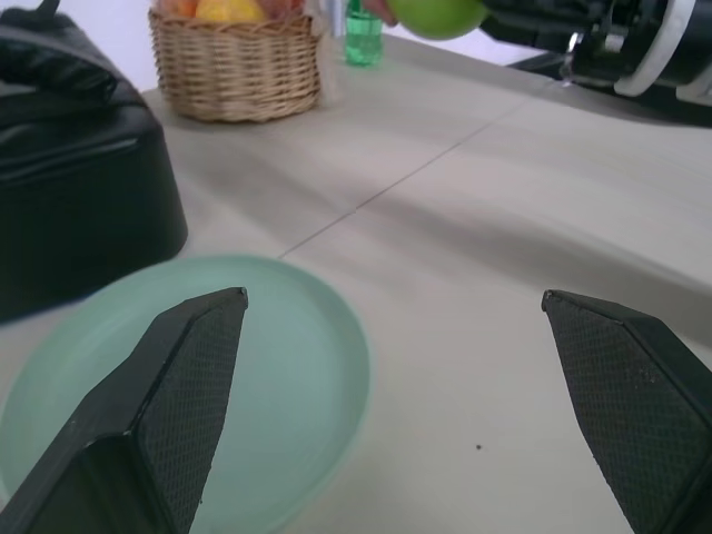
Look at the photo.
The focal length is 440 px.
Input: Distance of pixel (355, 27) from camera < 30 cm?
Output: no
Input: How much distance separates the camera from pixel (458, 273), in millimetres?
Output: 336
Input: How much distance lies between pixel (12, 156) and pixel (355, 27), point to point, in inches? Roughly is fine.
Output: 20
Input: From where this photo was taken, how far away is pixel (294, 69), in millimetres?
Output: 488
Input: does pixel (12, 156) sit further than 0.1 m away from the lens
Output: yes
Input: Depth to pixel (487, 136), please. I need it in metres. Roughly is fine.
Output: 0.52
